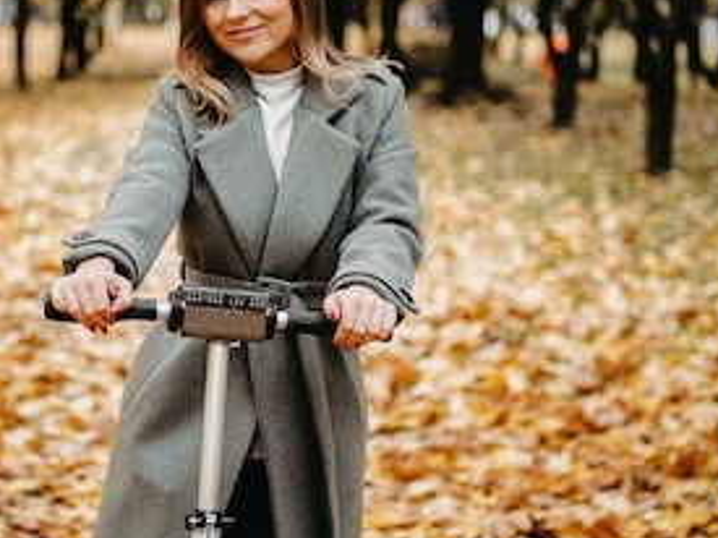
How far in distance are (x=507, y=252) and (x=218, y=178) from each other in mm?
7128

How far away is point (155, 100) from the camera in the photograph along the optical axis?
2.37 m

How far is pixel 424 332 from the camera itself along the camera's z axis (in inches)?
285

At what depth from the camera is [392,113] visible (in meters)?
2.40

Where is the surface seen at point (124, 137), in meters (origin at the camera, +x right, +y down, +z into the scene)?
(-3.26, -1.83, 14.75)

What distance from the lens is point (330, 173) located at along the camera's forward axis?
2263mm

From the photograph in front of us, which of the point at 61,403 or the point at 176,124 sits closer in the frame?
the point at 176,124

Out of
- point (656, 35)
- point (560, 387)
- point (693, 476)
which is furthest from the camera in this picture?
point (656, 35)

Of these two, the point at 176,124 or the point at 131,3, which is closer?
the point at 176,124

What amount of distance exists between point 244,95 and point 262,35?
142 millimetres

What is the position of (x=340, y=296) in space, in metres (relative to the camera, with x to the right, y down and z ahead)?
(-0.04, 0.05, 1.99)

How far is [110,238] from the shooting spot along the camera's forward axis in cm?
204

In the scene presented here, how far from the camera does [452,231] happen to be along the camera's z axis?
32.4ft

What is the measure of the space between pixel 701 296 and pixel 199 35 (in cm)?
639

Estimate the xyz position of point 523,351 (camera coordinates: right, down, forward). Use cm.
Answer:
(102, 51, 689)

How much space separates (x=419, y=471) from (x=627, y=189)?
290 inches

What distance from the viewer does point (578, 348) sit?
6981 mm

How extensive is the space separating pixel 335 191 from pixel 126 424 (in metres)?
0.69

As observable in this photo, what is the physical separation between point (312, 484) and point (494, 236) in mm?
7519

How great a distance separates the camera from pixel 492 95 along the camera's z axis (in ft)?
64.3

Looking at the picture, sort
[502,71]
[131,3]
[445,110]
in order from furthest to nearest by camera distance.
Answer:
[131,3]
[502,71]
[445,110]

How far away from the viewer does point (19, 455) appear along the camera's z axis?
505 centimetres

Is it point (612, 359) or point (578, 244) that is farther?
point (578, 244)
